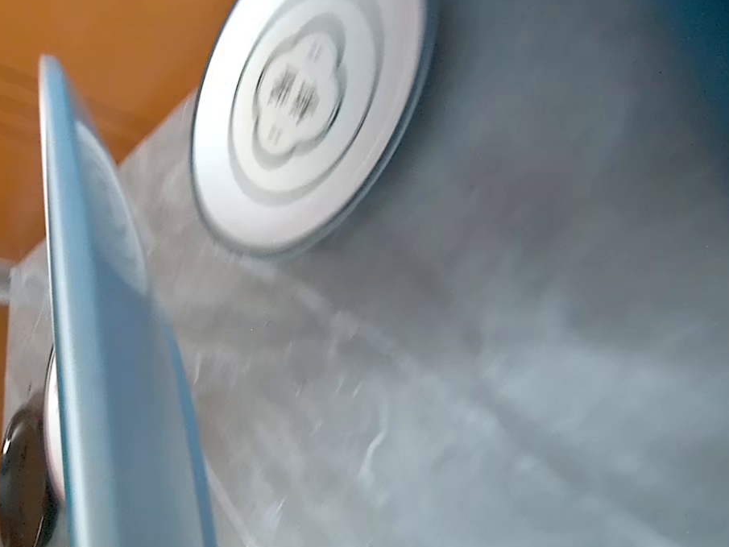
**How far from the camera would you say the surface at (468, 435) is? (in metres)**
Approx. 0.238 metres.

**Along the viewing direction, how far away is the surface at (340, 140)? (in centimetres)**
Approx. 29.8 centimetres.

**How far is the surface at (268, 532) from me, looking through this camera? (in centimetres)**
Approx. 29.3 centimetres.

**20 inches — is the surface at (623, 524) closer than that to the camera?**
Yes.

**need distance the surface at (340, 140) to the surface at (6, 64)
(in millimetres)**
Approx. 272 millimetres.

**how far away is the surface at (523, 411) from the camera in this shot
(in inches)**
Approx. 9.0 inches.

